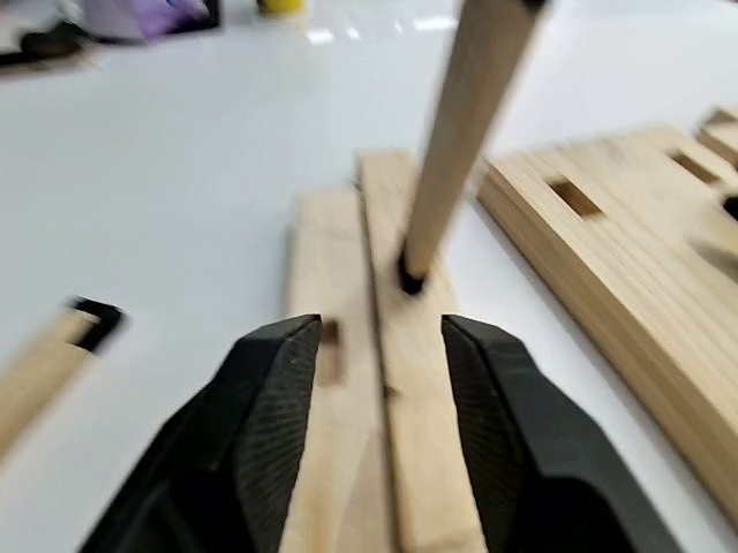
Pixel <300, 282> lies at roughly 16.1 centimetres from the camera.
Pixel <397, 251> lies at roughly 16.8 centimetres from the camera.
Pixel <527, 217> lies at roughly 18.6 centimetres from the camera.
